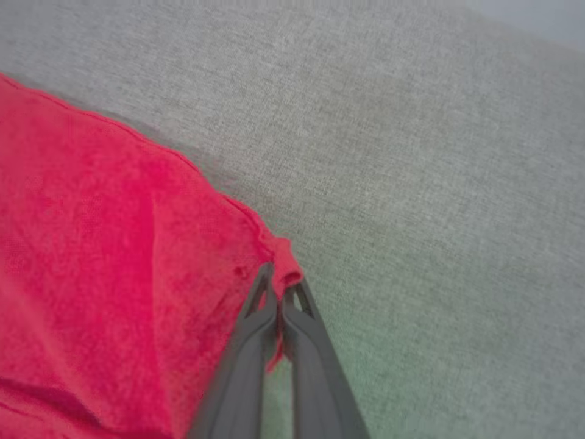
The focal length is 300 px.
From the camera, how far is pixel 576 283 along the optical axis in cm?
15.3

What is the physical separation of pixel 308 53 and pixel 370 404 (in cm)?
17.6

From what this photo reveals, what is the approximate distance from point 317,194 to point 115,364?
0.113m

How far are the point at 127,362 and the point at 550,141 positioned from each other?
0.236m

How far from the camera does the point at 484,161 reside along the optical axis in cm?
16.0

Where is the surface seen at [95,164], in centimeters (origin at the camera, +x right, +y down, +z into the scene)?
(-8.8, -2.4, 12.9)

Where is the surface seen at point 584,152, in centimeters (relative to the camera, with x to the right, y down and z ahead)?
(16.3, -3.8, 17.0)

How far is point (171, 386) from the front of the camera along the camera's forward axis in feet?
0.371

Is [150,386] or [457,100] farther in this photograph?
[457,100]

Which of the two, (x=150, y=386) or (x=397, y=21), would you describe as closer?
(x=150, y=386)

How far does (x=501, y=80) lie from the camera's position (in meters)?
0.173

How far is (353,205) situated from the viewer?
0.483 ft

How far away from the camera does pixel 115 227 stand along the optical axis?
0.125 metres

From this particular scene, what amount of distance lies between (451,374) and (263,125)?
146 mm

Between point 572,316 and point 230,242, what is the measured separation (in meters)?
0.169

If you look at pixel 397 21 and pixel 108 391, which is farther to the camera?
pixel 397 21

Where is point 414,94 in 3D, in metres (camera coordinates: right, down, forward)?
(0.065, -0.067, 0.164)

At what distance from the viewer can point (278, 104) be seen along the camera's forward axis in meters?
0.154

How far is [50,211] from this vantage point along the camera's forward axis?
12.4 cm

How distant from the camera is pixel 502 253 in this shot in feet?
0.495

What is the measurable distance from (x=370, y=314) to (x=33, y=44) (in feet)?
0.731
